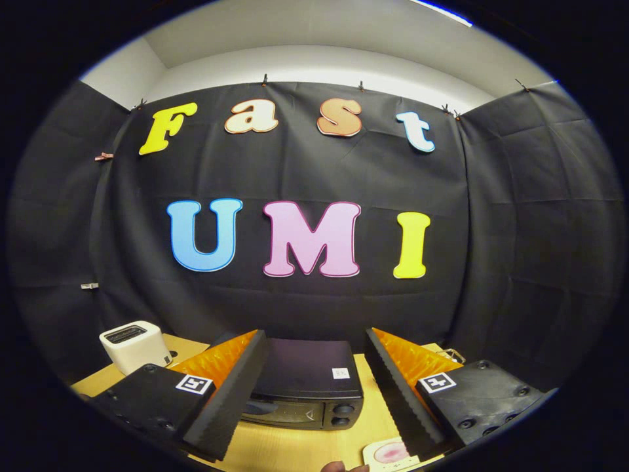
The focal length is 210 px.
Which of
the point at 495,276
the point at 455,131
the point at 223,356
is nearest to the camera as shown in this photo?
the point at 223,356

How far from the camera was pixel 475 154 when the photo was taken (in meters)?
0.837

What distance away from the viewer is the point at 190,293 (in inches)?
29.56

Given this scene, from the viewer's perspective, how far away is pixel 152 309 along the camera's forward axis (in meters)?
0.722

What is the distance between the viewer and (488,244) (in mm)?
766

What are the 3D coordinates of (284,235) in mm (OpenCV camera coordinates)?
(-113, -5, 792)

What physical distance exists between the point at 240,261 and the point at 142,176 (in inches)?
28.04

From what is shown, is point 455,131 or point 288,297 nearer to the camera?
point 288,297

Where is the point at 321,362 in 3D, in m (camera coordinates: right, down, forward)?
(0.014, 0.300, 0.375)

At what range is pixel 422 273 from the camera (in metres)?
0.829

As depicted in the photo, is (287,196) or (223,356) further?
(287,196)

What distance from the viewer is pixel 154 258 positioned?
738mm

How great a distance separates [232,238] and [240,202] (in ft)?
0.529

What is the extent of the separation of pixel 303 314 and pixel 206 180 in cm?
73.5

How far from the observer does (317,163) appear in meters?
0.815

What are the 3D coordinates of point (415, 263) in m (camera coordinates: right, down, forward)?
(0.423, 0.131, 0.828)

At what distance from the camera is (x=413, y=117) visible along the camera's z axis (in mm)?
889

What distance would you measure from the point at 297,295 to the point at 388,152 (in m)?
0.796

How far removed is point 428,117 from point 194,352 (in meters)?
1.710

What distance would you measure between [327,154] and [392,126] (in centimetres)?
39.1

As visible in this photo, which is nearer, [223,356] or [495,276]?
[223,356]

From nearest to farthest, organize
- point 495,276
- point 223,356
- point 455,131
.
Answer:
point 223,356
point 495,276
point 455,131

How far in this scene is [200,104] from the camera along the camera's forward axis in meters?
0.797
